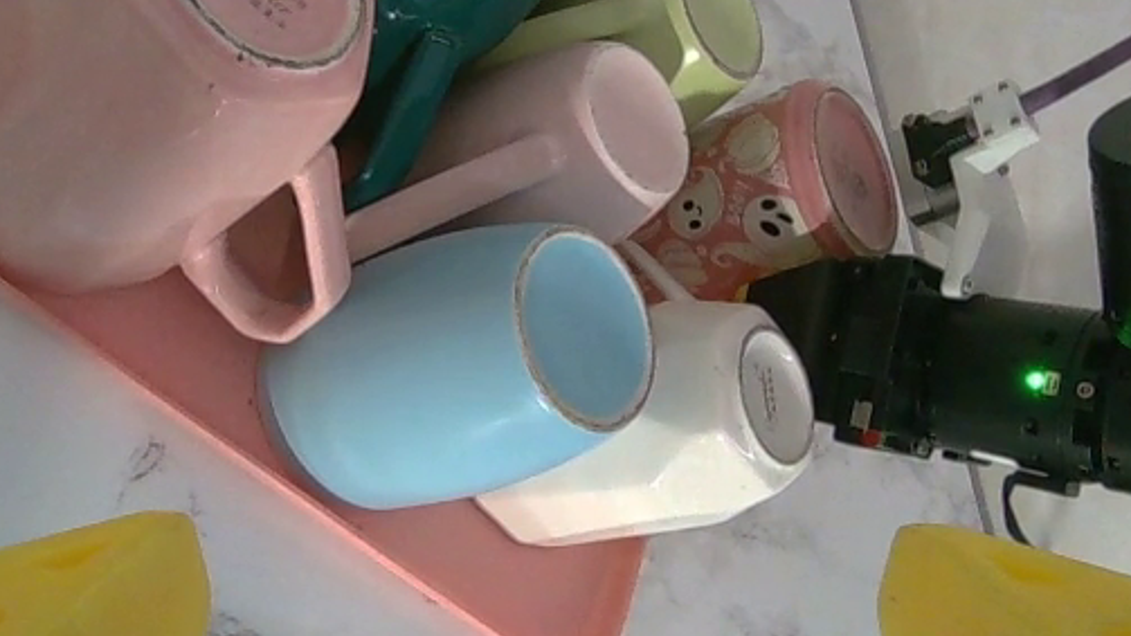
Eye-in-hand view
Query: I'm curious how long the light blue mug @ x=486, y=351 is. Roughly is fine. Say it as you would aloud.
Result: twelve centimetres
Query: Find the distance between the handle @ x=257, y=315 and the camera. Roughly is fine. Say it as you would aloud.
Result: twenty-six centimetres
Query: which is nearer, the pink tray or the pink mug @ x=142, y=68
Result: the pink mug
